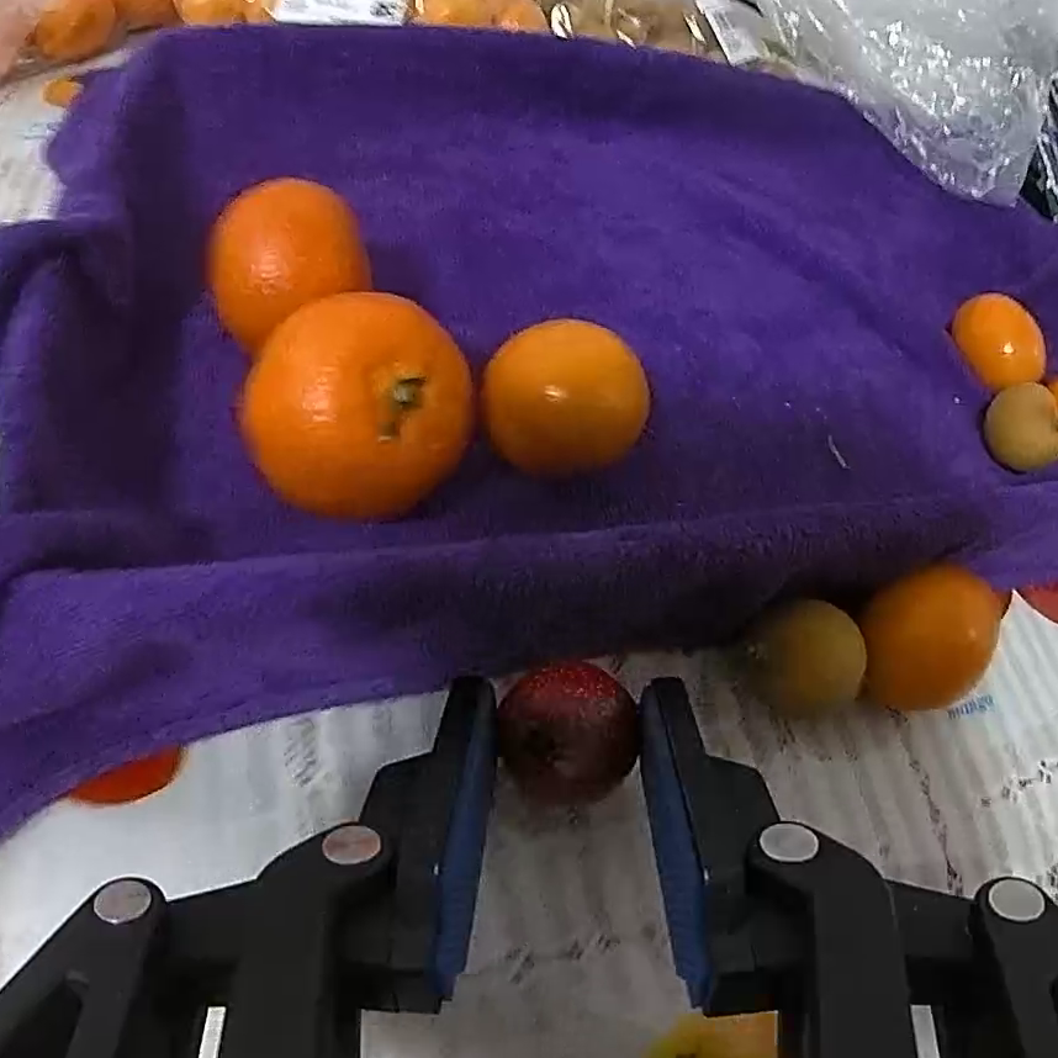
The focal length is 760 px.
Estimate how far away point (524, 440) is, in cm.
14.7
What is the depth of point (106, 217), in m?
0.133
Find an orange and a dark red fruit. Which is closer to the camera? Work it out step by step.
Orange: pixel (927, 639), depth ≈ 14.0 cm
Dark red fruit: pixel (564, 739), depth ≈ 11.1 cm
Depths: 11.1 < 14.0
Closer to the camera: dark red fruit
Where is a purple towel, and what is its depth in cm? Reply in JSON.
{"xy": [577, 207], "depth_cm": 22.6}
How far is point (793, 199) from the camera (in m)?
0.269
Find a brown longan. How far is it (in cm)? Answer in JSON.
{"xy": [1027, 422], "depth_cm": 19.2}
